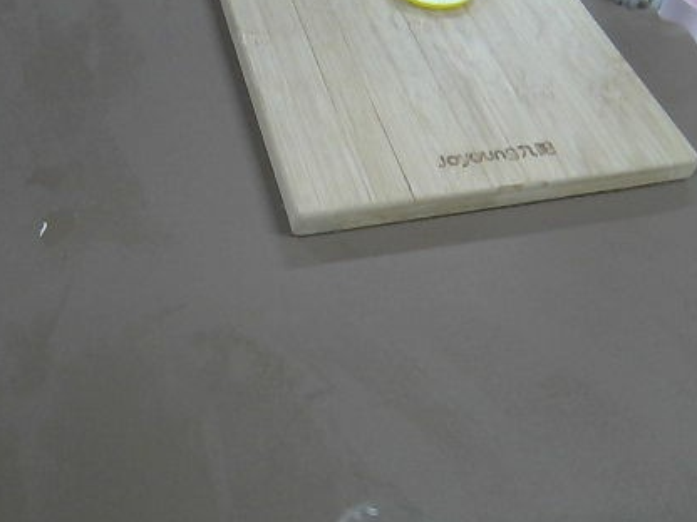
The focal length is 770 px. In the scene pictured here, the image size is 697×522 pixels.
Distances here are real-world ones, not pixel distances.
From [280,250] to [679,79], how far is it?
11.74 inches

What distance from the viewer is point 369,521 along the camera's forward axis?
1.021 ft

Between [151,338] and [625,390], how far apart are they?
22.2cm

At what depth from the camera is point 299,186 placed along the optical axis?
39.9 centimetres

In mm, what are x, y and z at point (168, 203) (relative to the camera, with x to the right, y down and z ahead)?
(-94, -30, 404)

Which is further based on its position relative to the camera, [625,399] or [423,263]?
[423,263]

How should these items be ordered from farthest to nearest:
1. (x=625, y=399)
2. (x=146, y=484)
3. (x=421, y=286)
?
(x=421, y=286) > (x=625, y=399) > (x=146, y=484)

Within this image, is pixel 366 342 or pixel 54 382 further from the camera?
pixel 366 342

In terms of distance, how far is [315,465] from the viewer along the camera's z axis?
1.061ft

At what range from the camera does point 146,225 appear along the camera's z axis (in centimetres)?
39.3

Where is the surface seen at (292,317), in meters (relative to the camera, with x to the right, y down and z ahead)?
(-0.027, 0.027, 0.369)

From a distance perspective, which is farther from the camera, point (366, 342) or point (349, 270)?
point (349, 270)

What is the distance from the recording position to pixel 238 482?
1.033 feet

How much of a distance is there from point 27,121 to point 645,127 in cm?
35.4

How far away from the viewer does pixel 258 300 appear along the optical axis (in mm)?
373

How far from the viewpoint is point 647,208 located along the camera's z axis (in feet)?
1.451

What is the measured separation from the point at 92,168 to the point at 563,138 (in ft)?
0.859

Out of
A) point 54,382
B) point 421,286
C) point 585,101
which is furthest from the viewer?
point 585,101

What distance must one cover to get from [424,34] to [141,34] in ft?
0.584

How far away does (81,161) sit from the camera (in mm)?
415

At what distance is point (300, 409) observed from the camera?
33.9cm

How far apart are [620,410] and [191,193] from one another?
239 mm

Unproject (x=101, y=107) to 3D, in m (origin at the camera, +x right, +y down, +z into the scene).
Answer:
(-0.142, -0.088, 0.443)
